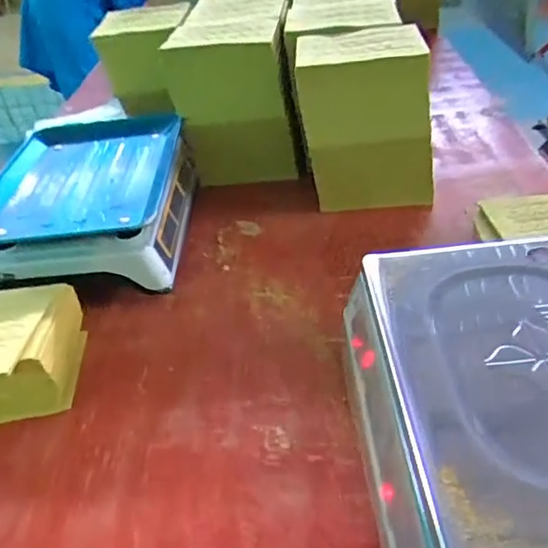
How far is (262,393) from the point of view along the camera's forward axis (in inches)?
21.49

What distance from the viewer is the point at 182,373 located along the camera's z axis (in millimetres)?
577

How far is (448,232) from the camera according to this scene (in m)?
0.745

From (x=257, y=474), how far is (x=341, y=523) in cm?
8.2

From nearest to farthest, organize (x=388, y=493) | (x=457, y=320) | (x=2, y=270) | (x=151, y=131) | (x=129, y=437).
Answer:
(x=388, y=493) < (x=457, y=320) < (x=129, y=437) < (x=2, y=270) < (x=151, y=131)

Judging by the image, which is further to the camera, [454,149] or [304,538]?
[454,149]

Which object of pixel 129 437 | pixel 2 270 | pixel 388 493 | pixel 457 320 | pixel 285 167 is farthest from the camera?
pixel 285 167

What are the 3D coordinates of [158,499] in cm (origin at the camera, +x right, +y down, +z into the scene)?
(-9.8, 19.2, 47.1)

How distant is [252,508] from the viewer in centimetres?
45.6

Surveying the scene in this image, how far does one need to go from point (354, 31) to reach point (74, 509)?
65.0 centimetres

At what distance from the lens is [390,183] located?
74.6 cm

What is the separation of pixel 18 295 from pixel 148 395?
17.8cm

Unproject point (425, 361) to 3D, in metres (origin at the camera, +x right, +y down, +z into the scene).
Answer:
(0.117, 0.067, 0.427)

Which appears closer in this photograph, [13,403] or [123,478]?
[123,478]

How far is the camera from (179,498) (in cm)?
47.0

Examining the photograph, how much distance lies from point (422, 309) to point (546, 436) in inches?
5.56

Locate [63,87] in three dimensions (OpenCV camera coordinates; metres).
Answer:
(-1.002, -0.888, 2.632)

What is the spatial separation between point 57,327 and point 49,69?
238.1cm

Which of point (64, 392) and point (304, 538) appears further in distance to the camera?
point (64, 392)

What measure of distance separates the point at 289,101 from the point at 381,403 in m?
0.524

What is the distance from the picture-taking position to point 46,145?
32.00 inches

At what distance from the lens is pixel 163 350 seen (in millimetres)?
606

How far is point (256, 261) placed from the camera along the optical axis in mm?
718
